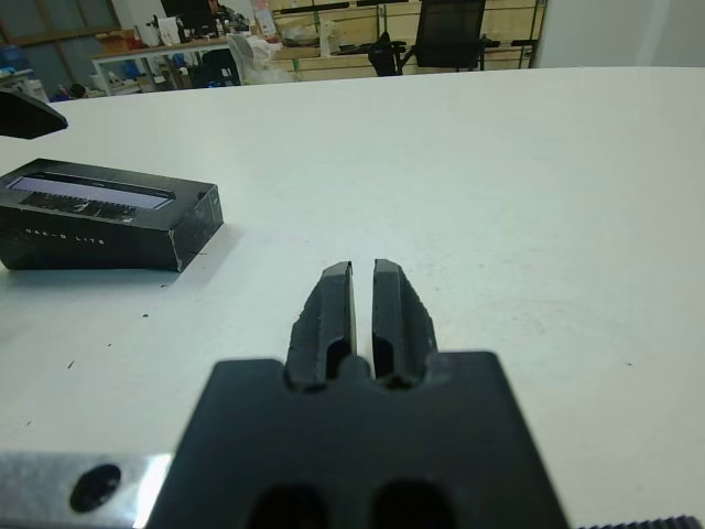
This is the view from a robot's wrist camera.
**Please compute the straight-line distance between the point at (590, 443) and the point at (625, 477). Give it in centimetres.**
1.1 centimetres

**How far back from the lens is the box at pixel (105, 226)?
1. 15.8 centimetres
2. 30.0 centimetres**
1. 15.8 centimetres

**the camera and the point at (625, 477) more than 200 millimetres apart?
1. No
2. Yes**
1. No

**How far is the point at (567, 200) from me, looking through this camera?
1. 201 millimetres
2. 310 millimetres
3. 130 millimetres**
1. 201 millimetres

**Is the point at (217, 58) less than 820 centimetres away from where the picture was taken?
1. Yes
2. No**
1. Yes

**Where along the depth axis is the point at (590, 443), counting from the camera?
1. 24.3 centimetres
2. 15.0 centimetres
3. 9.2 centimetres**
3. 9.2 centimetres

